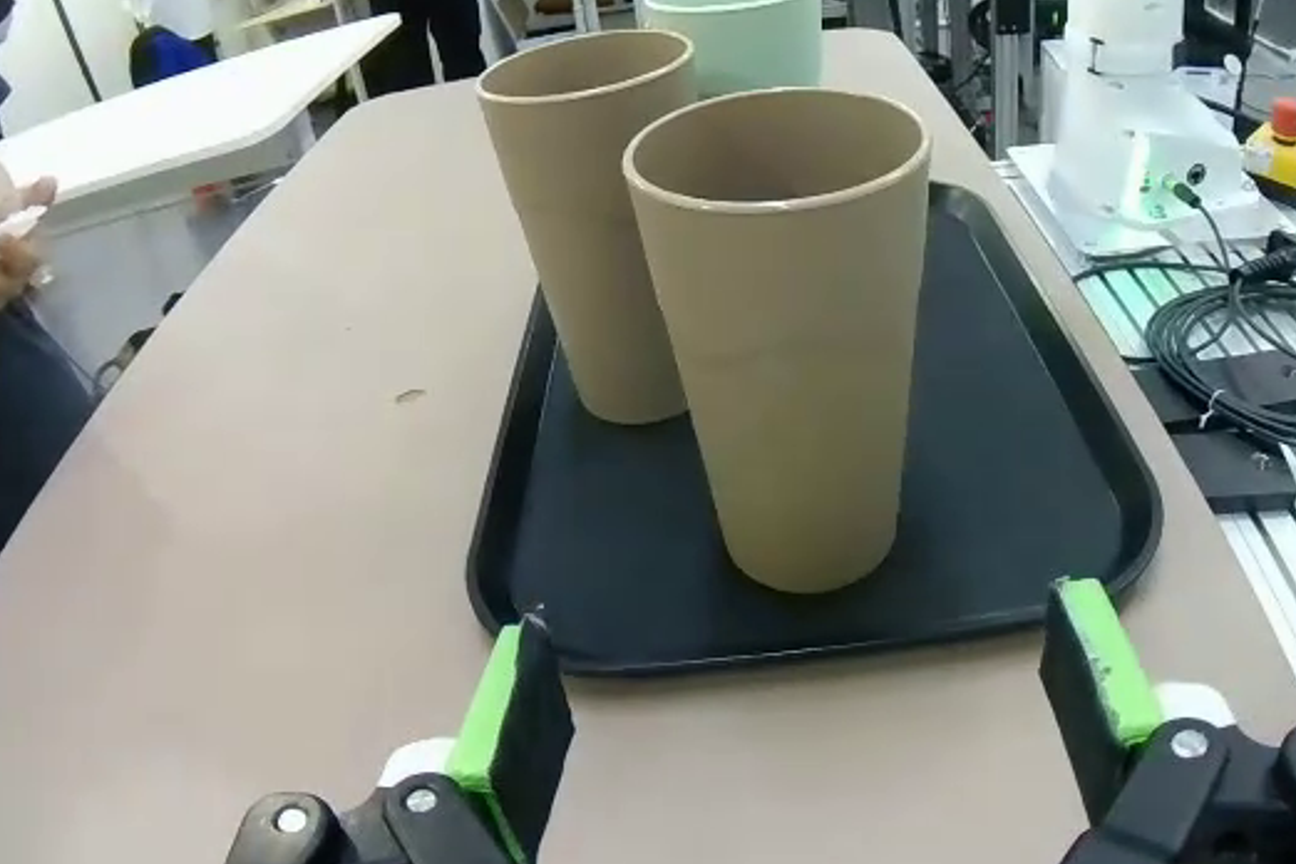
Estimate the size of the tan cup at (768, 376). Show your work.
True size ≈ 17.1 cm
Edge pixels: (760, 583), (780, 89)
Apparent size = sqrt((780 - 760)^2 + (583 - 89)^2) = 494 px
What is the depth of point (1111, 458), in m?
0.347
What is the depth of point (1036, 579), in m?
0.306
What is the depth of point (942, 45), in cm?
243.8
